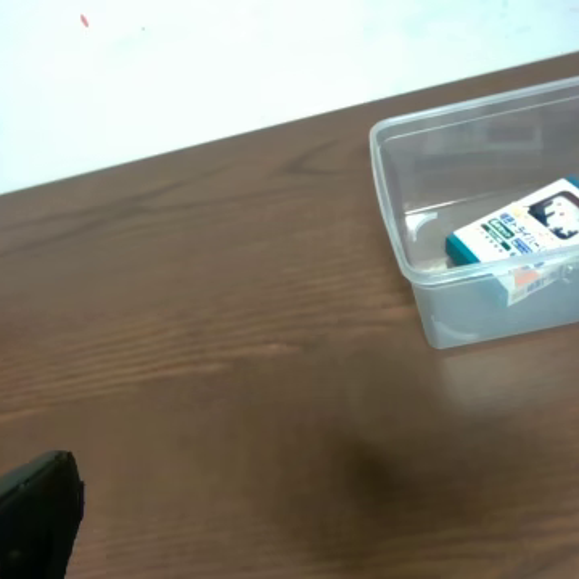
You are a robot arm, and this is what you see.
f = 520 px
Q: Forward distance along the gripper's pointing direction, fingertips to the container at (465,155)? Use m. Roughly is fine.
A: about 0.40 m
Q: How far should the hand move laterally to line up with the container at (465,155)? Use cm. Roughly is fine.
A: right 9 cm
